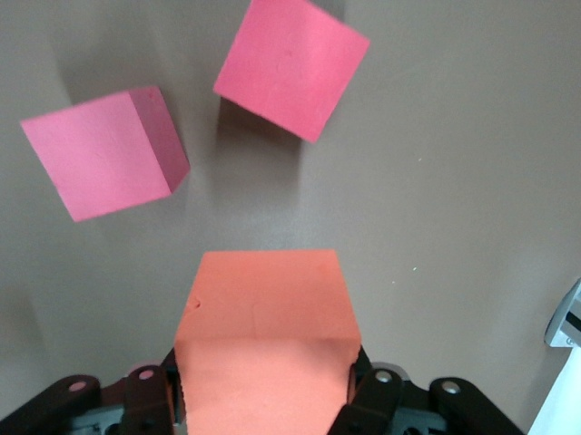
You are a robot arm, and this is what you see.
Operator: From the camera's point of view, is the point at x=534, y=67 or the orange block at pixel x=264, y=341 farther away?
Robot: the point at x=534, y=67
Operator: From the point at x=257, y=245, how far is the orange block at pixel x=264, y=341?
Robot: 17.5 cm
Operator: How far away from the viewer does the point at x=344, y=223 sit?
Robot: 28.5 cm
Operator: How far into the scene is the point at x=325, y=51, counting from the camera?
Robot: 17.8 cm
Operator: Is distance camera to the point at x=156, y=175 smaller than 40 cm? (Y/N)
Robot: Y
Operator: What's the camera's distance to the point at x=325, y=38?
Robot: 17.6 cm
